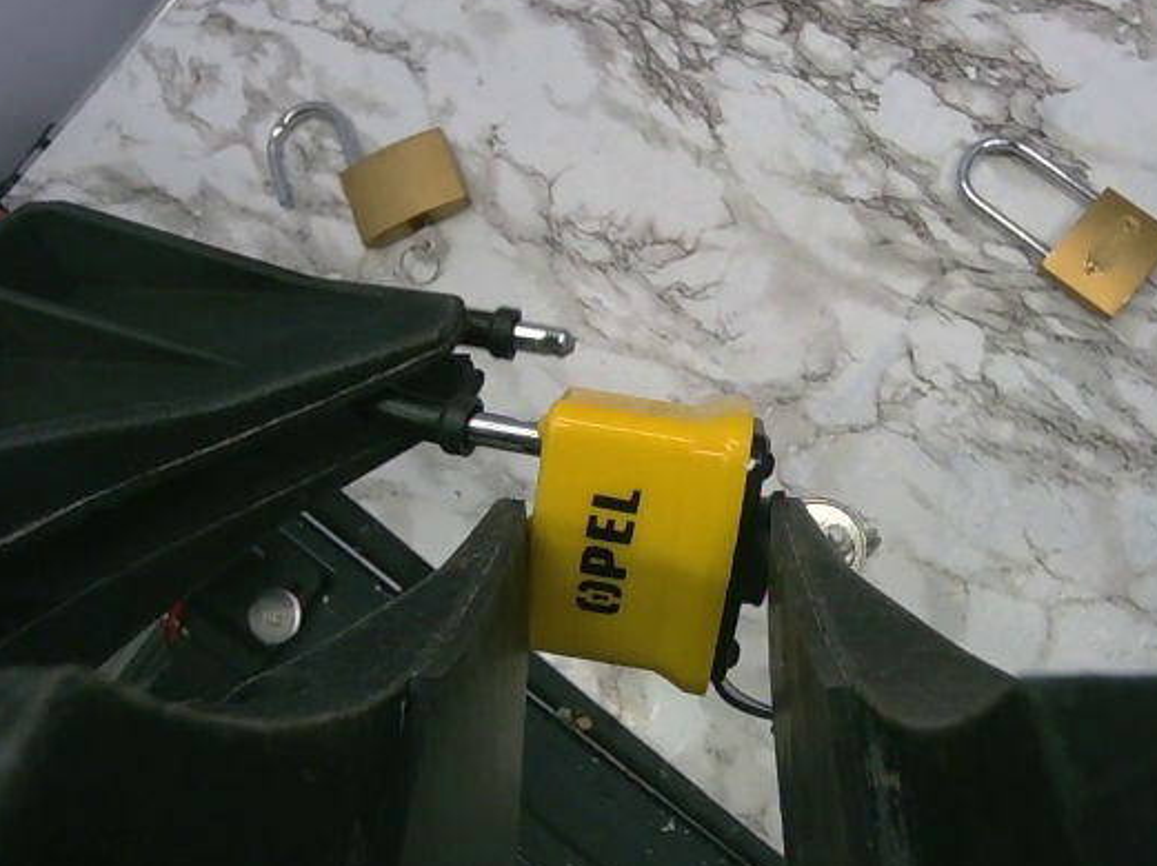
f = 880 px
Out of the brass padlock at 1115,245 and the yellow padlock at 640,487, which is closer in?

That's the yellow padlock.

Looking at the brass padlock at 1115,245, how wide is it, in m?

I'd put it at 0.049 meters.

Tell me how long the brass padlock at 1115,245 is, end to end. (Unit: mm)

My estimate is 113 millimeters.

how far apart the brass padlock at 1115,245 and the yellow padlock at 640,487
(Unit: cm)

39.1 centimeters

